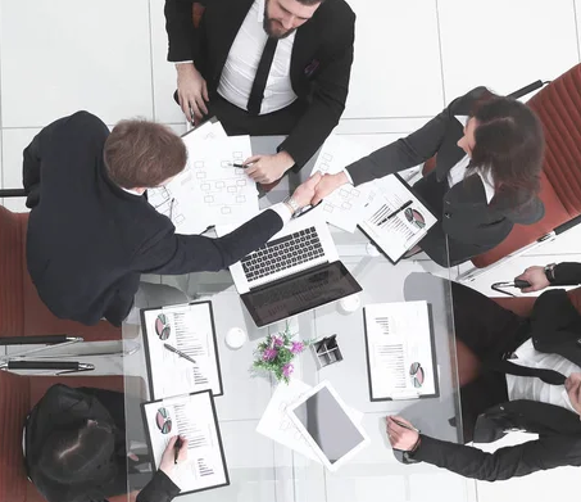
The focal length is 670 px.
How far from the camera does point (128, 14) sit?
11.2 feet

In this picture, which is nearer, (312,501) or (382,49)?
(312,501)

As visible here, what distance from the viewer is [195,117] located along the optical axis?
2.78 meters

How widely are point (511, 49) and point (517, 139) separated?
180 centimetres

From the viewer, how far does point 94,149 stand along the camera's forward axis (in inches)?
80.3

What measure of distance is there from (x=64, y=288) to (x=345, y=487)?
3.81ft

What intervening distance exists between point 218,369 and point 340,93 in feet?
3.83

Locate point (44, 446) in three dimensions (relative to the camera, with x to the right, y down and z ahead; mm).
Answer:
(-749, 593, 2067)

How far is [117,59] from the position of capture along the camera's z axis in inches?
134

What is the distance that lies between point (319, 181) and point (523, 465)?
1250 mm

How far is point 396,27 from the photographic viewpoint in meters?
3.58

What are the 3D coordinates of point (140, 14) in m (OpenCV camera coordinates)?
(-0.77, -1.21, 3.42)

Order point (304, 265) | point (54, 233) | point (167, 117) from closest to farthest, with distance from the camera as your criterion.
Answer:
point (54, 233) → point (304, 265) → point (167, 117)

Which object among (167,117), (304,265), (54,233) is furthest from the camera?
(167,117)

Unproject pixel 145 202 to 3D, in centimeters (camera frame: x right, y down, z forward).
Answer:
(-44, -15, 204)

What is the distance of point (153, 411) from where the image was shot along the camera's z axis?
2249 millimetres

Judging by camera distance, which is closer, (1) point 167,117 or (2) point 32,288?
(2) point 32,288

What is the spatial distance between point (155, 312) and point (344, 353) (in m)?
0.68

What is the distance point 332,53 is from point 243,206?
680 mm

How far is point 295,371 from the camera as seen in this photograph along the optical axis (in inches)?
93.4

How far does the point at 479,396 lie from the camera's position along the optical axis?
262 cm

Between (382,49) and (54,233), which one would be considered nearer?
(54,233)

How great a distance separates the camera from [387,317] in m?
2.44
